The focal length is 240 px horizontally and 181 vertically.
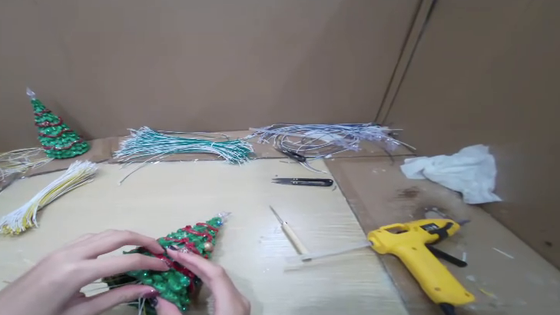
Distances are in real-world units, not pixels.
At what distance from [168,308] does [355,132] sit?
596mm

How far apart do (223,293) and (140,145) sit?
51.1 cm

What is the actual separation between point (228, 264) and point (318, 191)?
0.22 m

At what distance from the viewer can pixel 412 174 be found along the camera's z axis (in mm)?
479

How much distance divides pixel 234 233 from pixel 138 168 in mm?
303

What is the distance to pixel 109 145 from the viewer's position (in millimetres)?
566

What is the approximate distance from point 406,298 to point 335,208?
16.5 centimetres

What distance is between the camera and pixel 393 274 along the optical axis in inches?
11.41

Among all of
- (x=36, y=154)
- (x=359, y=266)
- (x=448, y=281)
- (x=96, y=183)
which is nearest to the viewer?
(x=448, y=281)

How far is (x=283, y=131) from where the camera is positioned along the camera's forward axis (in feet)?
2.12

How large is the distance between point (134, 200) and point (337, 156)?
0.42 meters

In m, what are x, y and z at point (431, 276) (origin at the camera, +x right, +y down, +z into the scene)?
(0.154, 0.164, 0.271)

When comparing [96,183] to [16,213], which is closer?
[16,213]

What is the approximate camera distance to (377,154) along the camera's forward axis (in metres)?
0.55

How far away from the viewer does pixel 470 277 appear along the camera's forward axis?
0.962 ft

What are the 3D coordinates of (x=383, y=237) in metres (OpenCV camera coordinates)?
(0.120, 0.127, 0.306)

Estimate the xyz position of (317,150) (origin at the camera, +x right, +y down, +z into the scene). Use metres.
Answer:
(0.075, -0.017, 0.566)

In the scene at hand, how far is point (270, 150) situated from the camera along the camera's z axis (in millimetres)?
555

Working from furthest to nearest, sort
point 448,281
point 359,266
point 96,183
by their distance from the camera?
point 96,183 → point 359,266 → point 448,281

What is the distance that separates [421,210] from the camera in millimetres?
400

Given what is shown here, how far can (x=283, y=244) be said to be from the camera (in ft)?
1.03

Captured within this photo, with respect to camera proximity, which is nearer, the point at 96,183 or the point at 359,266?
the point at 359,266

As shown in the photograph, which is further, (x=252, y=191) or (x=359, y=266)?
(x=252, y=191)
